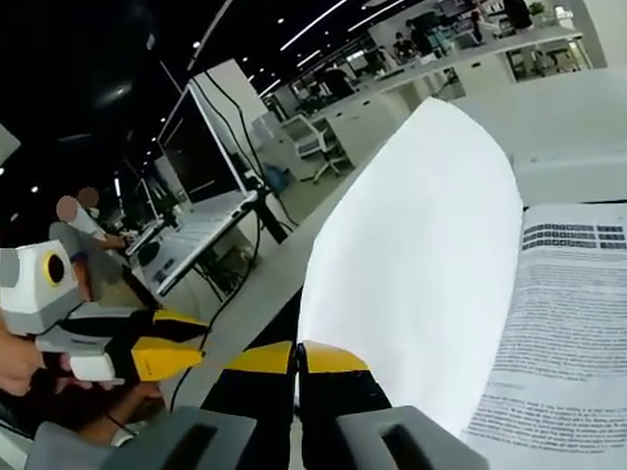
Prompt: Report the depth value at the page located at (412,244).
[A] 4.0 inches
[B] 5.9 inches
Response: B

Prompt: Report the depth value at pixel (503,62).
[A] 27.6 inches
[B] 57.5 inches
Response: B

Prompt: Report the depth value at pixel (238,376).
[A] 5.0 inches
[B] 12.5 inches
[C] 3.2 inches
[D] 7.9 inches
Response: C

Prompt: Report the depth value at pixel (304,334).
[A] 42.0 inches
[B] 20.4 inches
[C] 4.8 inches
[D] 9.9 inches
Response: C

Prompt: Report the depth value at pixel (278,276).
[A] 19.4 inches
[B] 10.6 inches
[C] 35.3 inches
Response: A

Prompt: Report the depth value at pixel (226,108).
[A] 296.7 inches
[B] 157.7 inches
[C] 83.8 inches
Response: B

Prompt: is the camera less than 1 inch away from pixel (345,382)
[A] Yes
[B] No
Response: B

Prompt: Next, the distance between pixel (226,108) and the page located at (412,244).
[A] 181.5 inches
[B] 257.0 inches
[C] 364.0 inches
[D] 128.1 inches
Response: A

